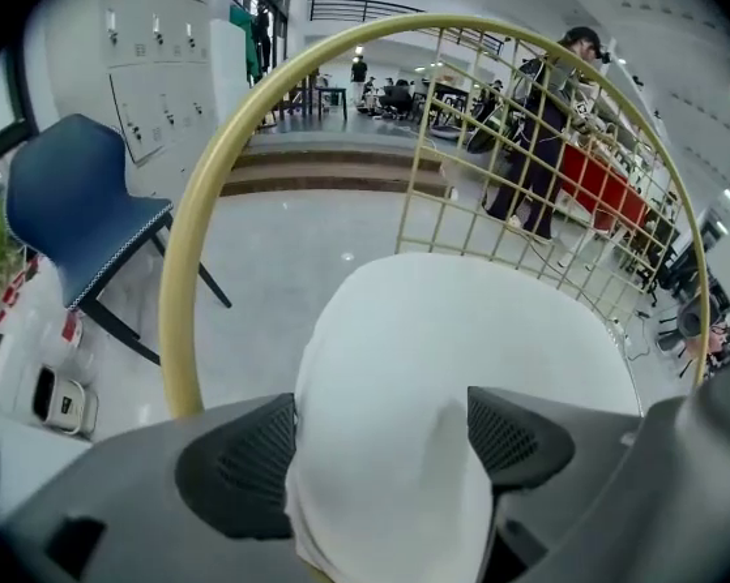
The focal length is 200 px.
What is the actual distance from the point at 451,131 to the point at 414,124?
0.961 metres

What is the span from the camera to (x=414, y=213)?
3.992 ft

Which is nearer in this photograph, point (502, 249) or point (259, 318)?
point (259, 318)

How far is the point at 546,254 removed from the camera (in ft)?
3.707

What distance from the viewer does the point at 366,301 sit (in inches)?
4.78

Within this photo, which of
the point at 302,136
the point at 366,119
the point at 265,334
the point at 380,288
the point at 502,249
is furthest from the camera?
the point at 366,119

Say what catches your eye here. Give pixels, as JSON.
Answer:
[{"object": "cushion", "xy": [462, 347]}]

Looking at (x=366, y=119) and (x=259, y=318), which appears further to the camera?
(x=366, y=119)

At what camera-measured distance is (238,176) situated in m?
1.231

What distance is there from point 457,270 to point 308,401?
0.131 meters

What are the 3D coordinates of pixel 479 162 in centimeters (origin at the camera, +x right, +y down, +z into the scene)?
(122.2, -143.0, 174.6)

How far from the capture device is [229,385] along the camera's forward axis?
514 mm

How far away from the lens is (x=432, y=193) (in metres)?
1.414

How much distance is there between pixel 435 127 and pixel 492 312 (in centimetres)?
282.1

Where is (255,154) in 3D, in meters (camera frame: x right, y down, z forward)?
(-0.885, -1.101, 1.316)

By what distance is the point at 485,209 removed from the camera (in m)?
1.422

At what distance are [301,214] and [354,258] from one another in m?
0.482

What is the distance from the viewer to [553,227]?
148.5 cm
